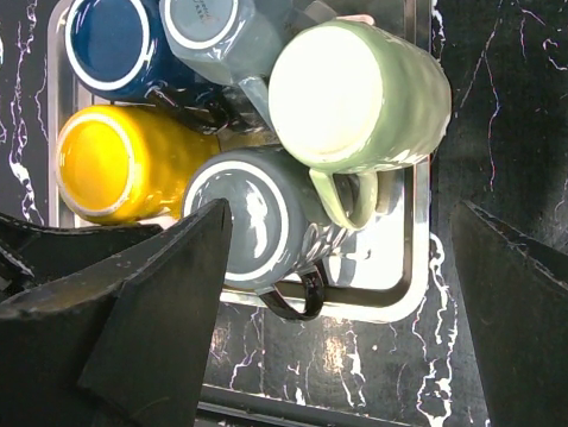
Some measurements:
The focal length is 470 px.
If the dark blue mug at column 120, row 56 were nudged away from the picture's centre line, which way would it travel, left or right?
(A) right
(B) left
(B)
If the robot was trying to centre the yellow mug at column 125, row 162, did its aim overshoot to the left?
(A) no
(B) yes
(A)
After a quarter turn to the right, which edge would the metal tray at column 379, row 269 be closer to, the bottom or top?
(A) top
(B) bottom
(B)
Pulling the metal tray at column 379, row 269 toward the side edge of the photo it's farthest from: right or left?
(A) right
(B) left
(B)
